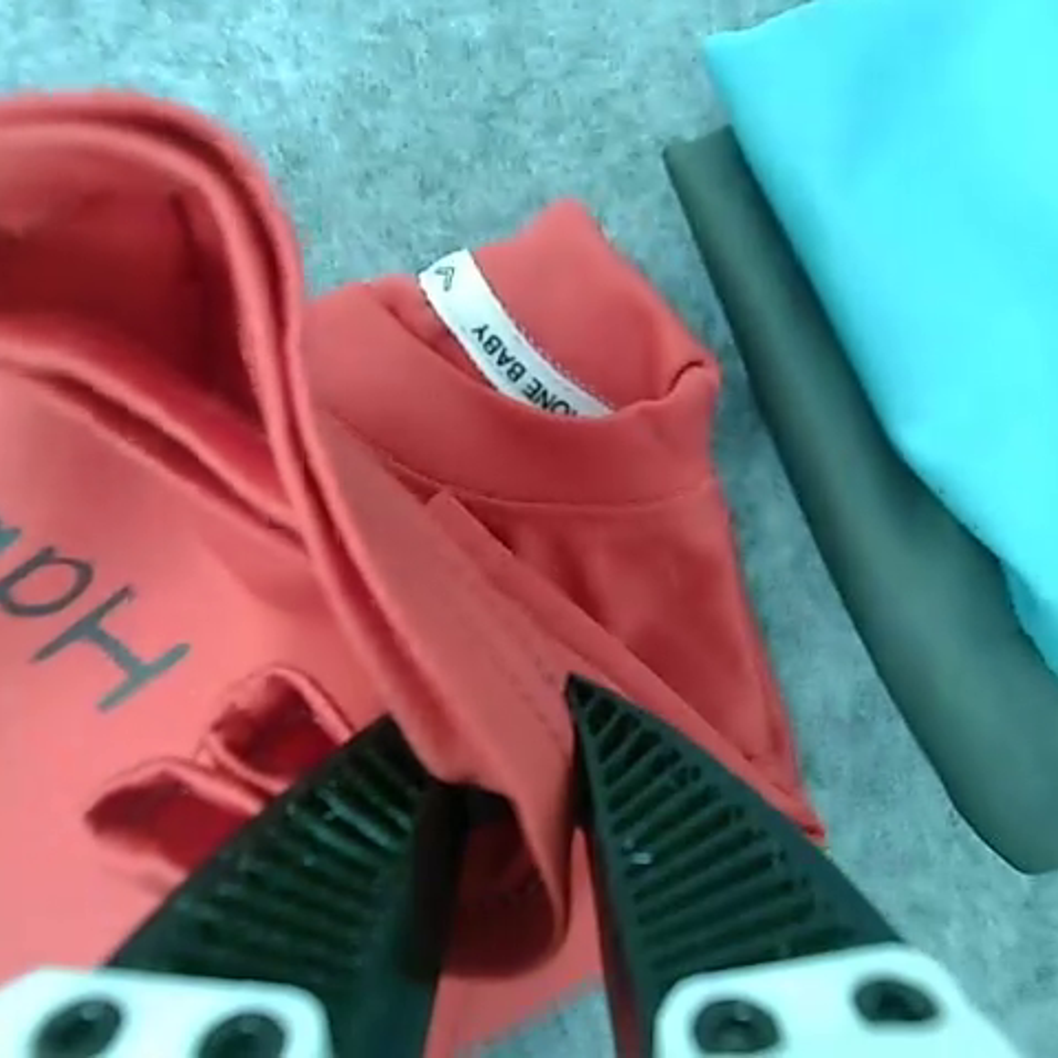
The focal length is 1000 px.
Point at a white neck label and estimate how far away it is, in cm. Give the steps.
Pixel: (510, 340)
Opposite edges: (433, 265), (566, 414)
Apparent span = √((566 − 433)² + (414 − 265)²) = 200 px
Physical span ≈ 3.5 cm
Depth = focal length × physical span / apparent span = 1000 × 3.5 / 200 = 17.5 cm
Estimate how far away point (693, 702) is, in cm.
18.2
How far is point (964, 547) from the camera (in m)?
0.192
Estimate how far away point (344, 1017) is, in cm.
7.6
